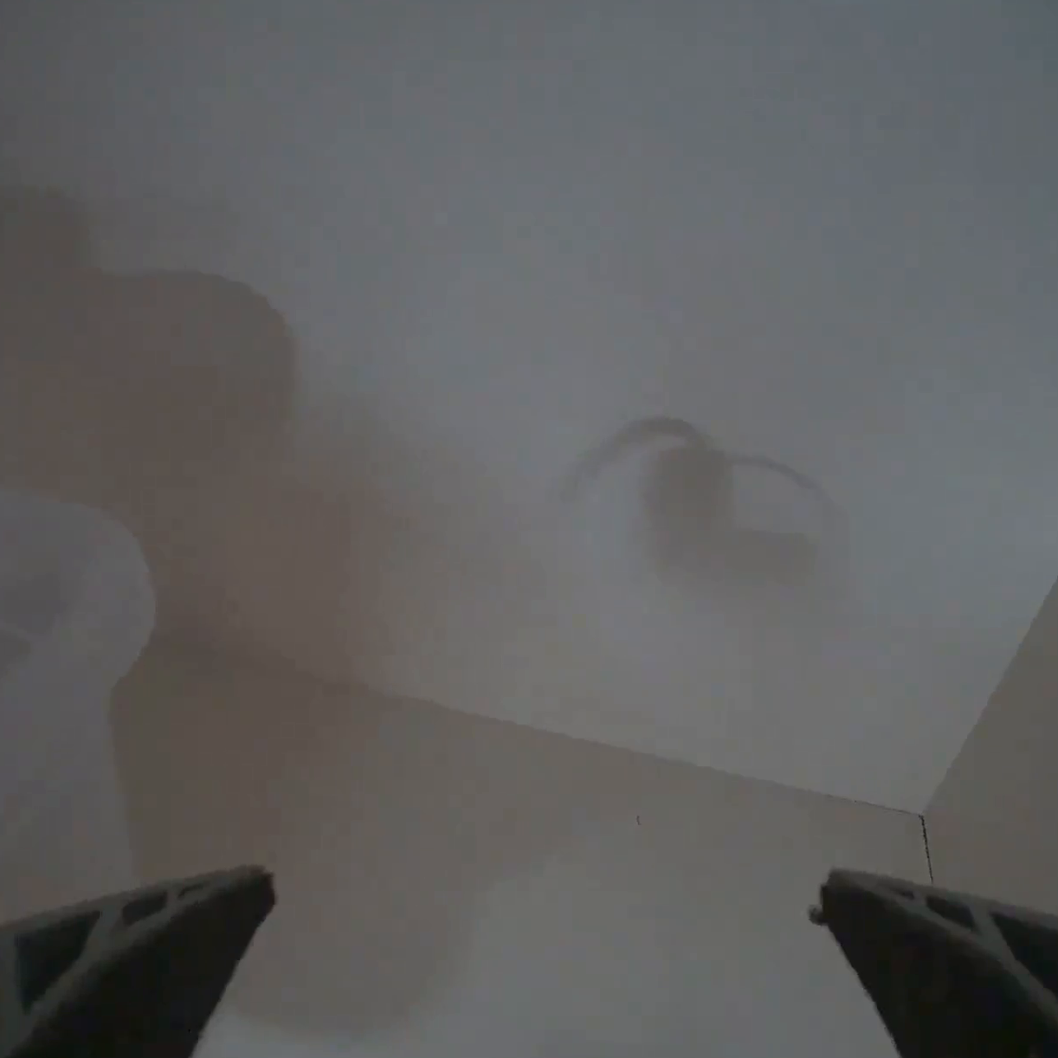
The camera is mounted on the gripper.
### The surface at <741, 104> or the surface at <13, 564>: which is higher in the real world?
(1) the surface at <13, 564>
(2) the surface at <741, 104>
(2) the surface at <741, 104>

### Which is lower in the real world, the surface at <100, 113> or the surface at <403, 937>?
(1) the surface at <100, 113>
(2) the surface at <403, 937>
(2) the surface at <403, 937>

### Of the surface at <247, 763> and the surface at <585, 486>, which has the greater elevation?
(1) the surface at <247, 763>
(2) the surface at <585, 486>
(2) the surface at <585, 486>

